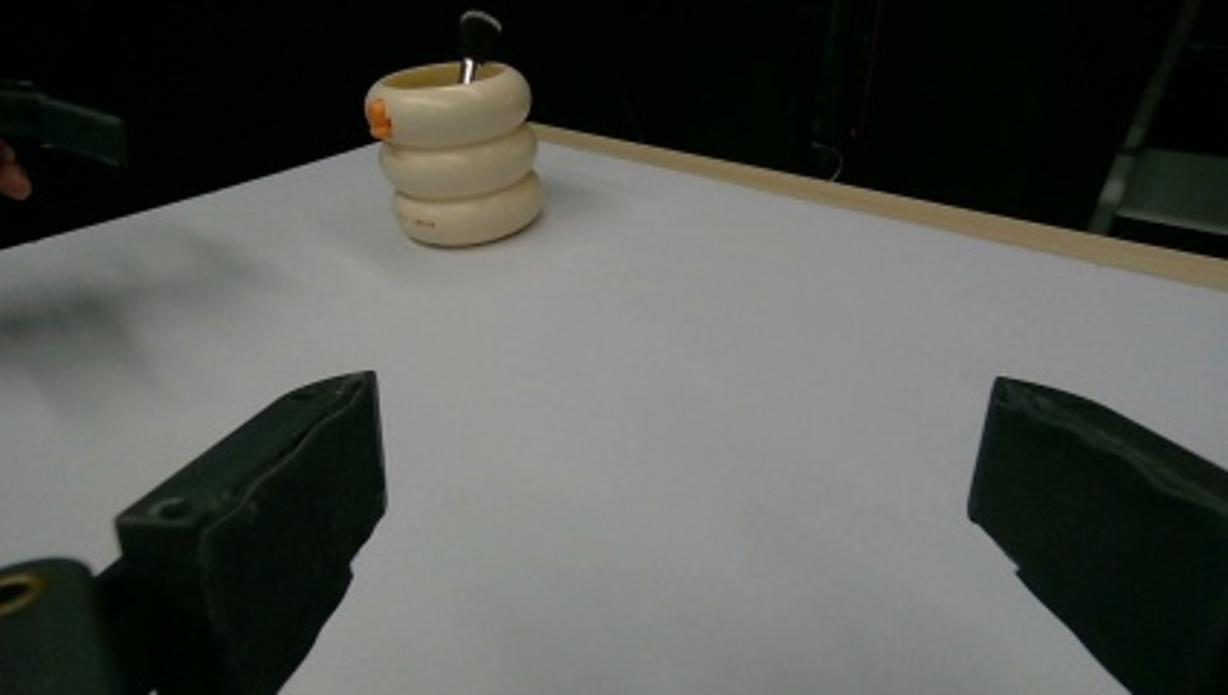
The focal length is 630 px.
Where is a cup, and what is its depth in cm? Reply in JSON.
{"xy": [453, 134], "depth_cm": 37.1}
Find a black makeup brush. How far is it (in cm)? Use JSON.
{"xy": [485, 36], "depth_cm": 41.0}
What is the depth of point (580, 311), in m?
0.340
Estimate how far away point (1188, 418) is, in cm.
24.1
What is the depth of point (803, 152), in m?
1.767
